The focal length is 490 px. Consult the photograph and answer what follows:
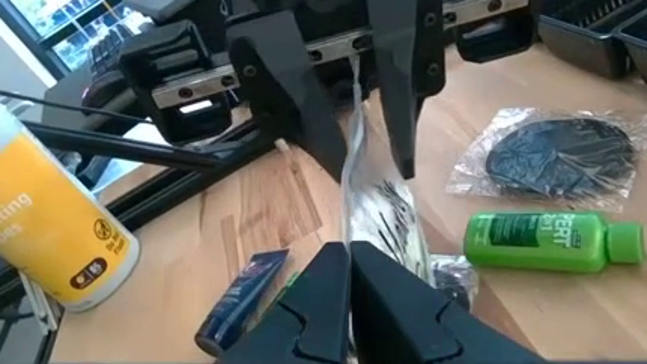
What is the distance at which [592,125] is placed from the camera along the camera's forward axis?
0.366 meters

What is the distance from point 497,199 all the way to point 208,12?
687 mm

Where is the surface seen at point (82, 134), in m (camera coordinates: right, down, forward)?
(-0.268, -0.053, 0.532)

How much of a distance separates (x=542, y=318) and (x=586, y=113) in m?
0.182

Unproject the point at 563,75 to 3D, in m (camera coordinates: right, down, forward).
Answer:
(0.211, -0.094, 0.436)

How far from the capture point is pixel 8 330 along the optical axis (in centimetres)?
228.0

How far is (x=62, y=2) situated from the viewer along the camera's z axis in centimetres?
295.0

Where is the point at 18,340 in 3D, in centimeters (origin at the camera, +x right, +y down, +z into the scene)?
(-138.1, 71.9, 216.6)

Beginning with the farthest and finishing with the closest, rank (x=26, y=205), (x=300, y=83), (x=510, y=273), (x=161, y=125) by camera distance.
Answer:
(x=26, y=205), (x=510, y=273), (x=161, y=125), (x=300, y=83)

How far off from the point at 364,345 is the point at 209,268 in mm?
405

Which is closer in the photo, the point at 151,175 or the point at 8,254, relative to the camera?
the point at 8,254

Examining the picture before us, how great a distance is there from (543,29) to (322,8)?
1.043ft

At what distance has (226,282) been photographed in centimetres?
44.3

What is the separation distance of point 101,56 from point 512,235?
104.8cm

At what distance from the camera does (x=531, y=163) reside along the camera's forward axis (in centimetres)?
36.9

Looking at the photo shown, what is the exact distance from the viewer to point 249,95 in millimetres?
208

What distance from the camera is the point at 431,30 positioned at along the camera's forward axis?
0.201 meters

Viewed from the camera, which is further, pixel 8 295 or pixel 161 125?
pixel 8 295

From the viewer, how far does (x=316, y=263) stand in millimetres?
92

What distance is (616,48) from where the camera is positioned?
0.372 m

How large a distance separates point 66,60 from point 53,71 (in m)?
0.112

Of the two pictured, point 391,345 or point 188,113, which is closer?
point 391,345

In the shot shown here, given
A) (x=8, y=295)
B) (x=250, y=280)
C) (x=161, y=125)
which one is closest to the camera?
(x=161, y=125)
